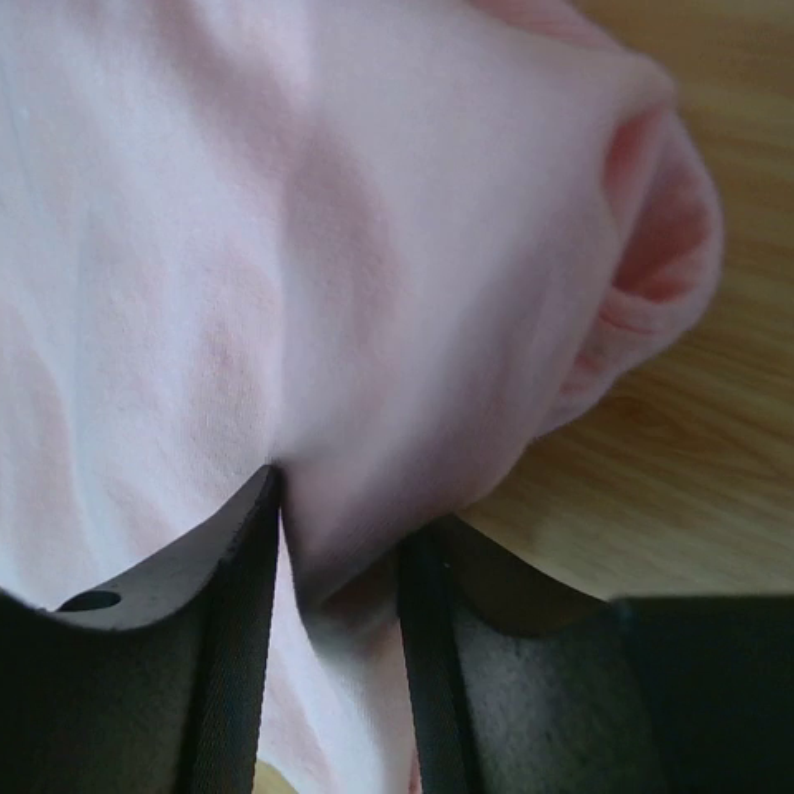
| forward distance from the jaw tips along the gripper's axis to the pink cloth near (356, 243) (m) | 0.009 |
